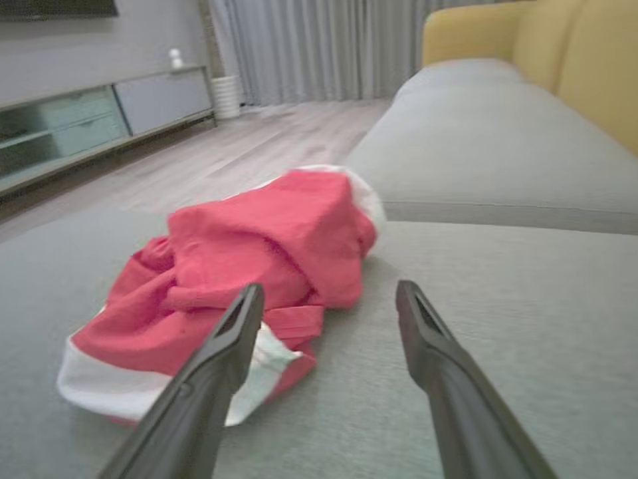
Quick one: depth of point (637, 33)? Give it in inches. approx. 27.2 inches
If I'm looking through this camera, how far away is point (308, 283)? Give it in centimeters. approx. 21.4 centimeters
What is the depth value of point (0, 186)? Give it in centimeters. approx. 155.2 centimeters
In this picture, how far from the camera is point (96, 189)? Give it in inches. approx. 72.8 inches
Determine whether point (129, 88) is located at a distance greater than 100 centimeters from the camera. yes
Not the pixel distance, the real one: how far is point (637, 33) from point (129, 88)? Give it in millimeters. approx. 2398 millimeters
